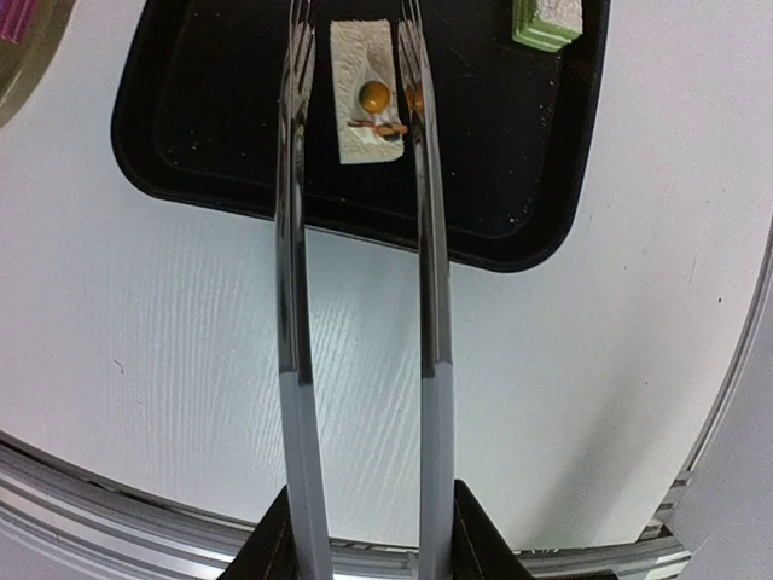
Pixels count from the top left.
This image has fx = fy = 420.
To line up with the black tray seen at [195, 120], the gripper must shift left.
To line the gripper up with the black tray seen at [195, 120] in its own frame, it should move 9.4 cm to the left and 8.3 cm up.
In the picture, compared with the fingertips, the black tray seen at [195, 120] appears higher.
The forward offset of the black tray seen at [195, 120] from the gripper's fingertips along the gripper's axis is 15.2 cm.
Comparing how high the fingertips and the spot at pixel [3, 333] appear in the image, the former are lower.
